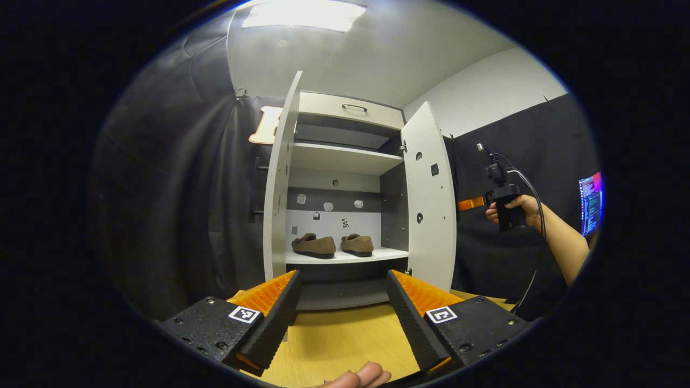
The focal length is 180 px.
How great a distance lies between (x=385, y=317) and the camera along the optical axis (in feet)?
1.667

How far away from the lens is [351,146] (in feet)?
2.872

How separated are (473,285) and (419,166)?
1.061 m

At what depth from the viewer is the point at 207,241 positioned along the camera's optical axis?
0.589 metres

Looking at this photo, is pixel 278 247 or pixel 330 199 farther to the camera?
pixel 330 199

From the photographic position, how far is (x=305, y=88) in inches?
68.72

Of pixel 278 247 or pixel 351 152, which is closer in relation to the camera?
pixel 278 247

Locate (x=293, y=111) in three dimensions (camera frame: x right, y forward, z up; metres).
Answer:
(-0.134, 0.391, 0.253)

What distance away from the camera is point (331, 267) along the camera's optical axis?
2.419 feet

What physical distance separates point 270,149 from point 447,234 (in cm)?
91.6

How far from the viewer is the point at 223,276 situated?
61.0cm

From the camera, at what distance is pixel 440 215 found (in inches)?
17.27

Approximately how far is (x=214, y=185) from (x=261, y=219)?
327mm

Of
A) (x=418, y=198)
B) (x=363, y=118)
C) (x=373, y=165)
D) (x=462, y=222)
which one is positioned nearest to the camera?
(x=418, y=198)

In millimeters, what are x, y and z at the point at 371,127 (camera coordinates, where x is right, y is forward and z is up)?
(119, 696, 343)

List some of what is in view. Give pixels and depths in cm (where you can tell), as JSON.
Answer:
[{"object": "drawer", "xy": [351, 108], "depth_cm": 65.6}, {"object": "wooden tabletop", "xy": [335, 339]}, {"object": "monitor", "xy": [591, 201]}]

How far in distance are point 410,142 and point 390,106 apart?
28.1 centimetres

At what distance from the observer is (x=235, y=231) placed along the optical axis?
735 mm
